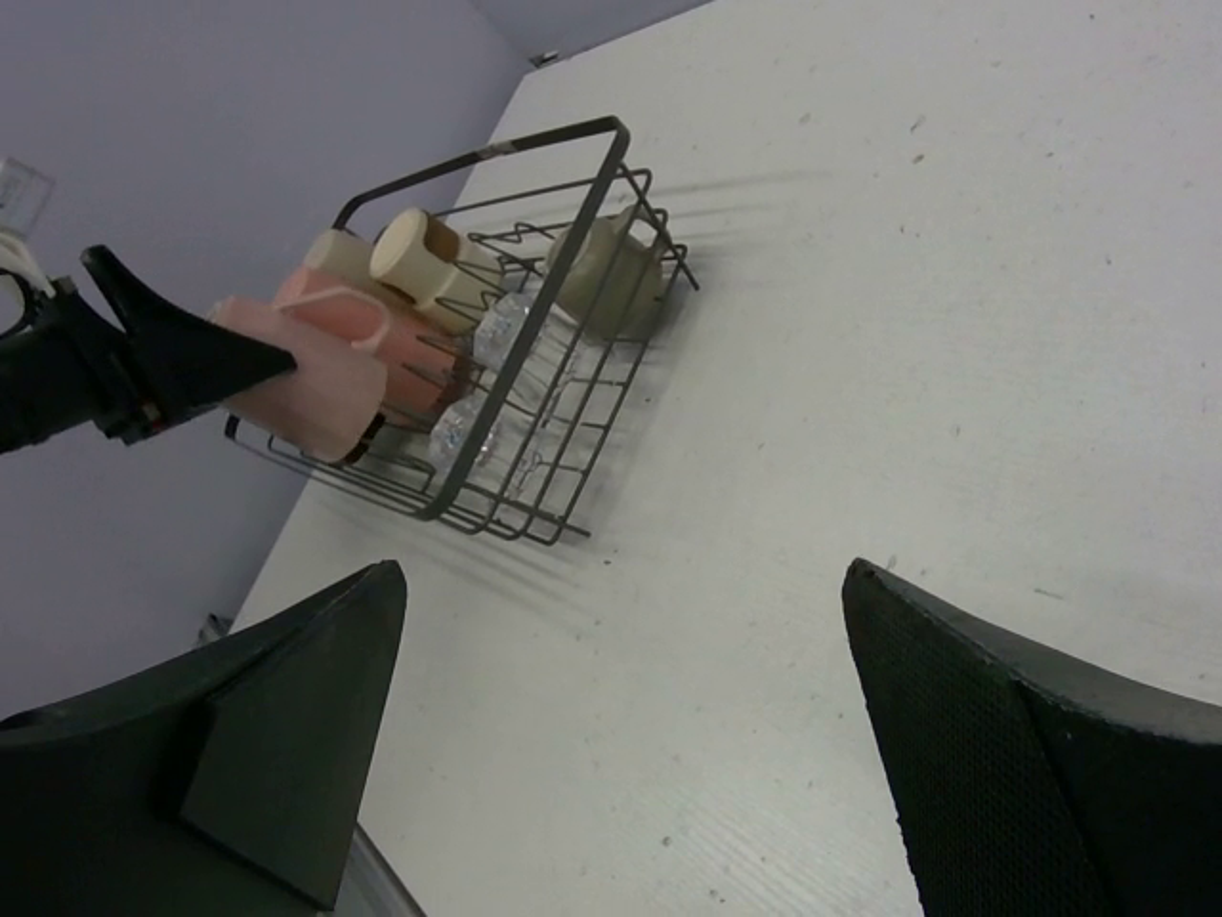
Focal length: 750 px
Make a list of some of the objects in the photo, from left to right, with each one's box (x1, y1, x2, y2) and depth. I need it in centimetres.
black wire dish rack: [225, 118, 699, 544]; 50.2 cm
beige mug: [370, 208, 502, 334]; 58.0 cm
clear glass: [430, 394, 561, 499]; 46.5 cm
clear glass: [474, 292, 600, 422]; 47.0 cm
beige mug: [544, 204, 664, 340]; 45.1 cm

